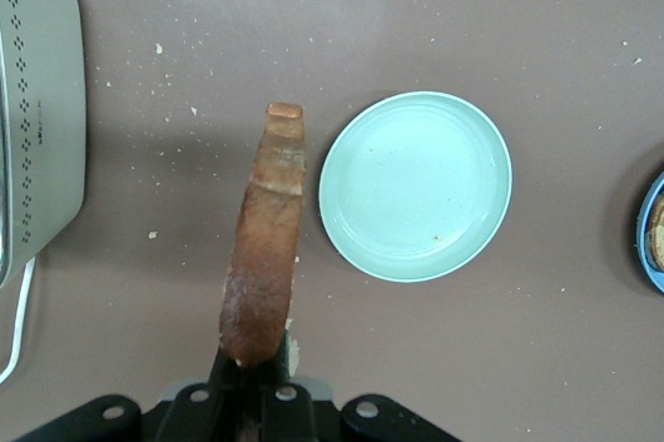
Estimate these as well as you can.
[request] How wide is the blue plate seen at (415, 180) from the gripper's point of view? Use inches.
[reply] about 7.8in
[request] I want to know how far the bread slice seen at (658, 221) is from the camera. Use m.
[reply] about 0.518m
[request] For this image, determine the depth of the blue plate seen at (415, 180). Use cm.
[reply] about 50.1cm
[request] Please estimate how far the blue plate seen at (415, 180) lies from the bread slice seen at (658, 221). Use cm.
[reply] about 27.2cm
